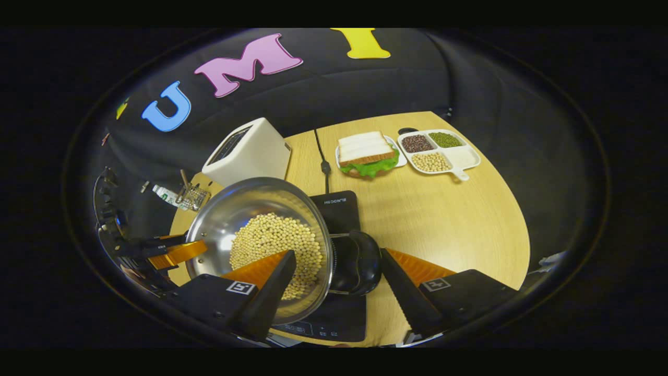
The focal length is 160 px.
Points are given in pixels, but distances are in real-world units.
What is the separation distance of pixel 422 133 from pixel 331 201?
29.1cm

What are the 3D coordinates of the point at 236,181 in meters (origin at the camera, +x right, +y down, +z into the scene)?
(-0.193, -0.043, 0.264)

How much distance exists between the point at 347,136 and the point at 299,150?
0.434 ft

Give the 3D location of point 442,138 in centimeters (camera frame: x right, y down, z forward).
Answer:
(25.0, -16.4, 26.7)

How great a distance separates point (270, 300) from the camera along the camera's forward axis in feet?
0.23

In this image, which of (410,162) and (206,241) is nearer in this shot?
(206,241)

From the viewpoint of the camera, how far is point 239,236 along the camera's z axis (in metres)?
0.21

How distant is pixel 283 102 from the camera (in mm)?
450

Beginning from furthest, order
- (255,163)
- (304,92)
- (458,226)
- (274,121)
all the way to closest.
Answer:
(274,121) → (304,92) → (255,163) → (458,226)

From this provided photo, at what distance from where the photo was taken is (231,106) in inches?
15.79

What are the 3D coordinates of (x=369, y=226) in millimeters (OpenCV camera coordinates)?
(52, 44, 228)

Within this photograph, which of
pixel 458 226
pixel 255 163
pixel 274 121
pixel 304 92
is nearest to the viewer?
pixel 458 226

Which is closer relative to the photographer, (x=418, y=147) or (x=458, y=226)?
(x=458, y=226)

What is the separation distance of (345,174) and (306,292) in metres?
0.24

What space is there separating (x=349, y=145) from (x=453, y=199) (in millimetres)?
217

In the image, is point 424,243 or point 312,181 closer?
point 424,243

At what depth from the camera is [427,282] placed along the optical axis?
67 mm

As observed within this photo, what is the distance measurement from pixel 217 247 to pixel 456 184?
437 mm

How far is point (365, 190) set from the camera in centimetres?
26.5

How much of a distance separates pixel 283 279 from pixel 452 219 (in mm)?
242

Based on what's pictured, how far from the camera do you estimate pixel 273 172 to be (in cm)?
30.6

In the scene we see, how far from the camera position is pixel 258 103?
42.6 centimetres

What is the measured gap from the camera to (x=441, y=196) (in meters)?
0.21
